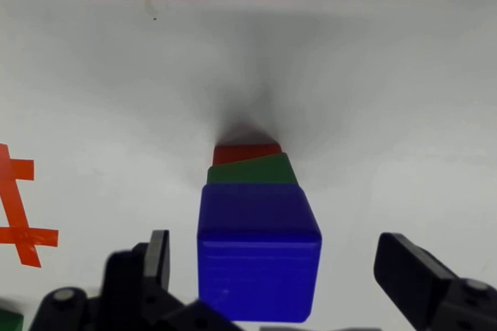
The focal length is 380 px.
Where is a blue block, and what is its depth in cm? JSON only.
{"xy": [259, 251], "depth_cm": 15.2}
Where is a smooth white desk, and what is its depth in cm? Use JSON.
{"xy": [98, 98], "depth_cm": 27.9}
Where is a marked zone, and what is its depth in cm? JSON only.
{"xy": [13, 198], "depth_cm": 32.5}
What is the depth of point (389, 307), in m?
0.358
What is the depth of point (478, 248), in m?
0.321
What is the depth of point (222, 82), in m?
0.269
